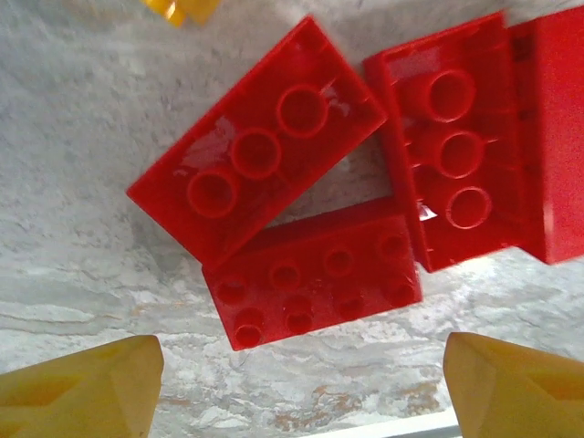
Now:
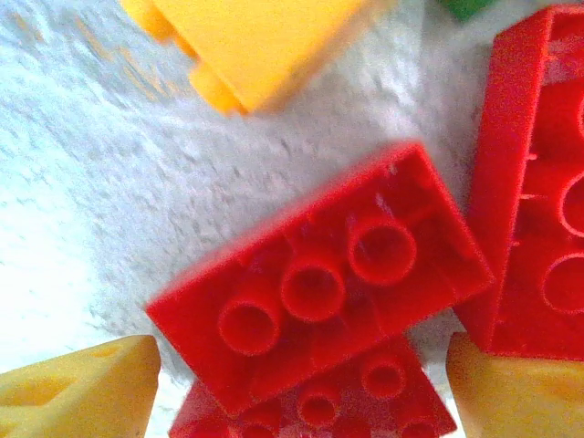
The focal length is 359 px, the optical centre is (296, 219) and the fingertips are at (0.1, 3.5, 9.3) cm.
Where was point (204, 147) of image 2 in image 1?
[148, 65]
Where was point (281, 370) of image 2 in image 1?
[245, 225]
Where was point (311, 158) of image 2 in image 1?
[238, 60]
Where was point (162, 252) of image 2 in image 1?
[129, 165]
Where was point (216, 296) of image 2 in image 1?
[182, 178]
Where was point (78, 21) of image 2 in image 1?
out of view
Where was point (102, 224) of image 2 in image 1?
[71, 149]
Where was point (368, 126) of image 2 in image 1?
[278, 24]
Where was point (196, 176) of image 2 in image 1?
[145, 92]
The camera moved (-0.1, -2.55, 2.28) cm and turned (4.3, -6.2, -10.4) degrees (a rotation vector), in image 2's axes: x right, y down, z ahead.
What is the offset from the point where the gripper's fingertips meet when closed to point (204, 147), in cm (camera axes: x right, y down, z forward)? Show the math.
Match in image 1: (148, 65)
Lens distortion: small
Without the rotation = (148, 65) rotated by (-4.3, 6.2, 10.4) degrees = (221, 81)
Shift in y = 81 - 147 = -66 px
Pixels from centre = 81 - 219 = -138 px
Depth = (focal length * move down - pixels from centre * move ahead) / shift = (359 * (-2.55) - (-138) * 2.28) / (-66) = (-915.45 - (-314.64)) / (-66) = -600.81 / (-66) = 9.1 cm
Right of the camera = (x - centre x) * depth / focal length = (204 - 296) * 9.1 / 359 = -2.3 cm
Down from the camera = (y - centre y) * depth / focal length = (147 - 219) * 9.1 / 359 = -1.8 cm
Offset = (right, down, depth) - fingertips = (-2.3, -1.8, 9.1) - (0.1, 3.5, 9.3) = (-2.4, -5.3, -0.2) cm
Between the fingers? no
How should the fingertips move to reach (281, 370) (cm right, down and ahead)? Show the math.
Match in image 1: (245, 225)
Lens distortion: small
Without the rotation = (245, 225) rotated by (-4.3, 6.2, 10.4) degrees = (281, 246)
Shift in y = 246 - 370 = -124 px
Pixels from centre = 246 - 219 = 27 px
Depth = (focal length * move down - pixels from centre * move ahead) / shift = (359 * (-2.55) - 27 * 2.28) / (-124) = (-915.45 - 61.56) / (-124) = -977.01 / (-124) = 7.9 cm
Right of the camera = (x - centre x) * depth / focal length = (281 - 296) * 7.9 / 359 = -0.3 cm
Down from the camera = (y - centre y) * depth / focal length = (370 - 219) * 7.9 / 359 = 3.3 cm
Offset = (right, down, depth) - fingertips = (-0.3, 3.3, 7.9) - (0.1, 3.5, 9.3) = (-0.4, -0.2, -1.4) cm
Between the fingers? yes
